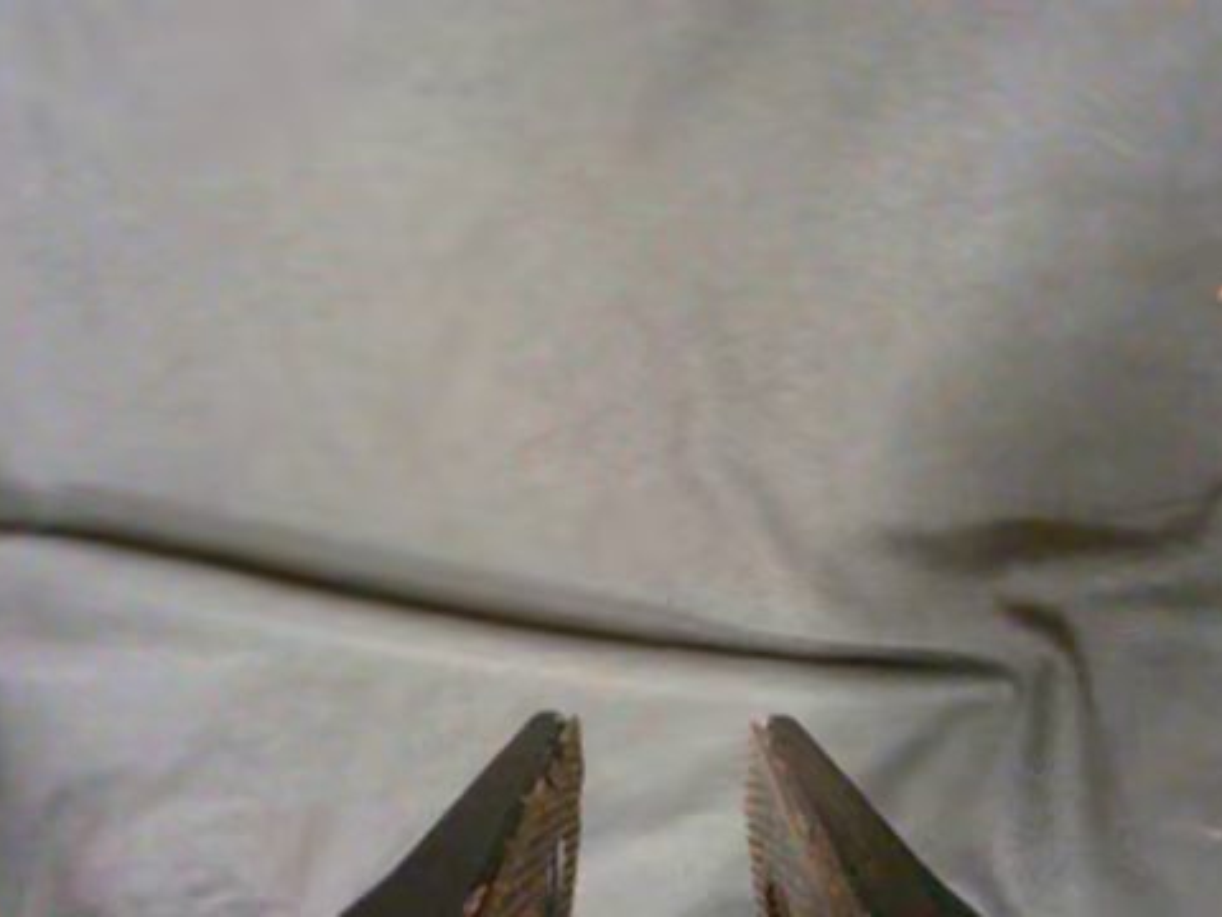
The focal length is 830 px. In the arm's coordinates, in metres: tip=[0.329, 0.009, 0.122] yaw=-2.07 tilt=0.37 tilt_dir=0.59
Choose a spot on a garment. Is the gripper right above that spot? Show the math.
Garment: at (681, 368)
Going straight down, the gripper lands at: (828, 460)
Gap right in the picture ≈ -0.041 m
Gap up in the picture ≈ 0.022 m
Picture right, in the arm's axes = (cos(yaw), sin(yaw)) = (cos(-2.07), sin(-2.07)) = (-0.479, -0.878)
Picture up, in the arm's axes = (-sin(yaw), cos(yaw)) = (0.878, -0.479)
Move = gap right × picture right + gap up × picture up = -0.041 × (-0.479, -0.878) + 0.022 × (0.878, -0.479) = (0.039, 0.025) m
Goal = tip + move = (0.329, 0.009) + (0.039, 0.025) = (0.368, 0.034) m
Distance to move = √(0.039² + 0.025²) = 0.046 m
Lined up (within 0.02 m)? 0.046 ≥ 0.02, so no
